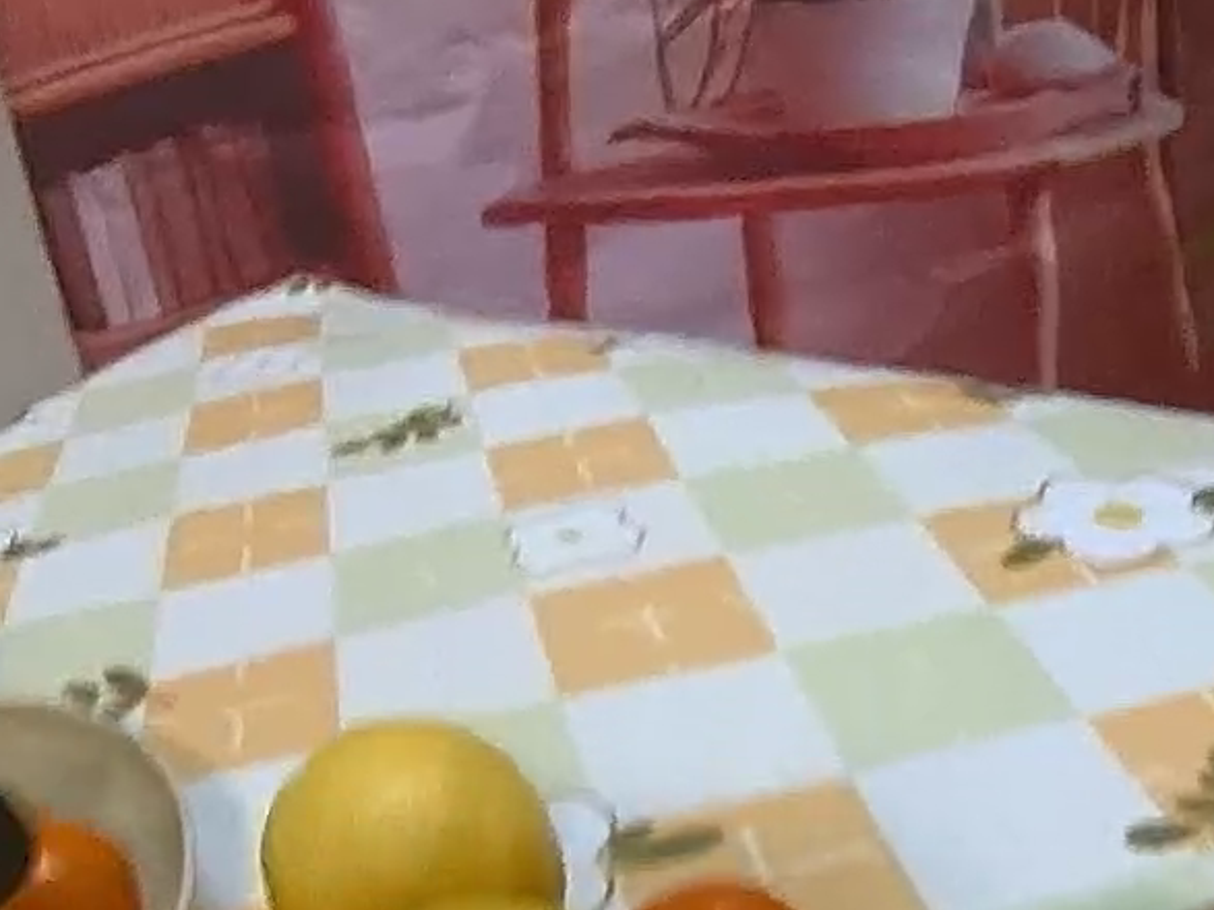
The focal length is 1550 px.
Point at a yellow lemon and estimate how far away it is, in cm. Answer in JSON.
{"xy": [404, 817], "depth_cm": 26.4}
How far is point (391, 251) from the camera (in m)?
0.914
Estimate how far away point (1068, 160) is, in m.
0.979
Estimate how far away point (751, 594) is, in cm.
41.2
